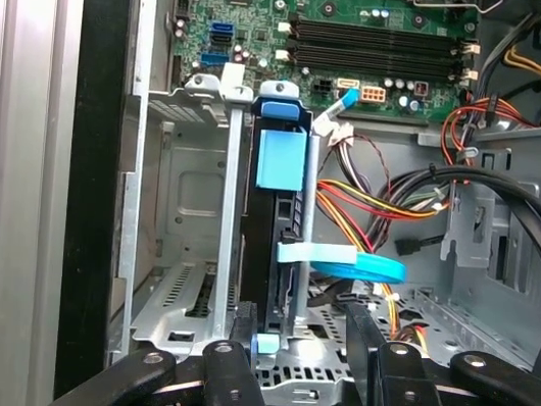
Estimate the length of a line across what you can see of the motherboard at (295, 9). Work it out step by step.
Real size ~ 24.1 cm
Endpoints: (176, 2), (476, 22)
Size in pixels = sqrt((476 - 176)**2 + (22 - 2)**2) = 301 px
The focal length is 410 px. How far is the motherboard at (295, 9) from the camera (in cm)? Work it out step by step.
Distance from the camera = focal length * real size / size in pixels = 410 * 24.1 / 301 = 32.8 cm
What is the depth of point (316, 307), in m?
0.296
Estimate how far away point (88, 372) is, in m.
0.160
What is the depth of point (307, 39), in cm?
31.5
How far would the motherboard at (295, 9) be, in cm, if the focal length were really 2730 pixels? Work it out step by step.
Distance from the camera = focal length * real size / size in pixels = 2730 * 24.1 / 301 = 218.6 cm
